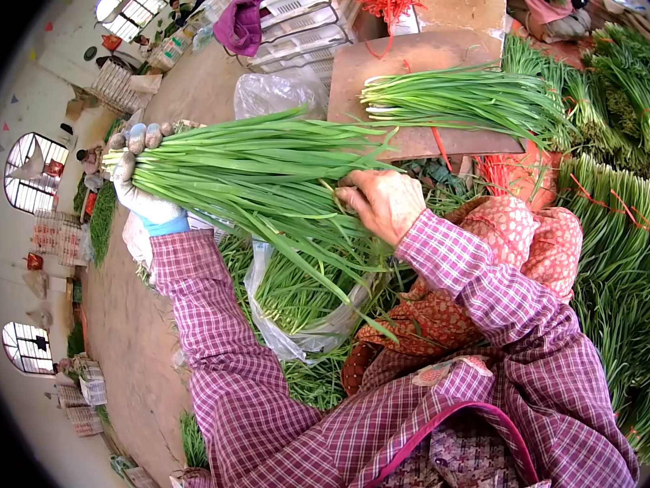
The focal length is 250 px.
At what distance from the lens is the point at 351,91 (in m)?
0.511

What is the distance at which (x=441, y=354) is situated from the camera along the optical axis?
1.148 ft

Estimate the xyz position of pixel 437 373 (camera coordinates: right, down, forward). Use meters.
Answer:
(0.134, 0.161, 0.254)

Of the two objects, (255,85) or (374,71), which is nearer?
(374,71)

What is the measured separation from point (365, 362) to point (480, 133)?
1.715 feet

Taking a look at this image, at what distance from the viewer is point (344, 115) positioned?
50.4cm

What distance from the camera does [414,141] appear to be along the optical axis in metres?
0.428

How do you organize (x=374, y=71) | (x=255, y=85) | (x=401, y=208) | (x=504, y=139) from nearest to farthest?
(x=401, y=208) < (x=504, y=139) < (x=374, y=71) < (x=255, y=85)

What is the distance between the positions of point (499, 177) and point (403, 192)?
0.606 metres

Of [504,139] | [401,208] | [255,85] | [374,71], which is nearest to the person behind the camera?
[401,208]

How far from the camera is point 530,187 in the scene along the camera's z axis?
1.982 feet

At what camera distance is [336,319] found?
60.9 cm

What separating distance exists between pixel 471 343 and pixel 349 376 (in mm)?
262

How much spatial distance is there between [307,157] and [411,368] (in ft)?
1.214

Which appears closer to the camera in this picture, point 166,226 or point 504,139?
point 166,226

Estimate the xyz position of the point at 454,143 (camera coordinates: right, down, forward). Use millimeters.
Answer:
(237, -188, 390)

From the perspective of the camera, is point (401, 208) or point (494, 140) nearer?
point (401, 208)

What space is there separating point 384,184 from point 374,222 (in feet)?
0.143

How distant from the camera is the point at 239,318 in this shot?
332 mm

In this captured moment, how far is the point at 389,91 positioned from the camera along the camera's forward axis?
411mm

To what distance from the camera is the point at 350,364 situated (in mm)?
492

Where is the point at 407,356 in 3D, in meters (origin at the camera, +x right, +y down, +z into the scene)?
(0.140, 0.199, 0.388)

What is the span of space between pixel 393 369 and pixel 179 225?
403 mm
